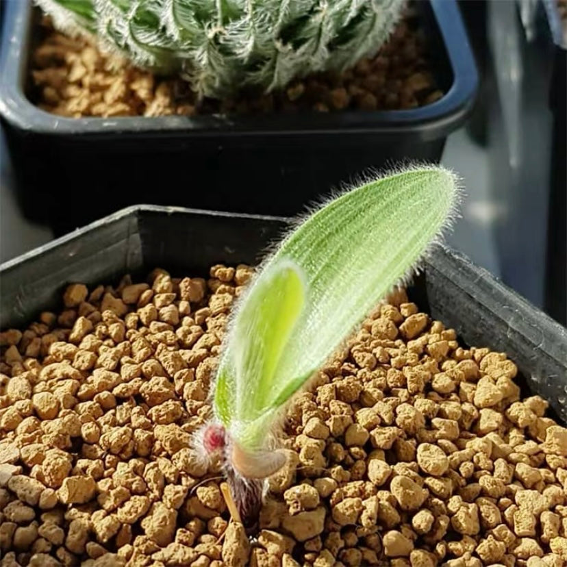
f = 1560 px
**Is the separation between the tan pebble at column 305, row 524 and the camera under 50 cm? Return a boolean.**
True

**Ranking the ornithogalum hispidum seedling at column 316, row 311 and point column 492, row 367 by distance from the camera, which comes out farther?**
Point column 492, row 367

**Say the depth of the small twig in soil at column 230, row 502. A rough figure will do.**
21 cm

**How far does point column 421, row 337 lie from the point of view of this shot? A rough figure will do.**
24 cm

**Can you estimate how far point column 407, row 313 is from the tan pebble at column 305, row 524? A rough figure will do.**
5 cm

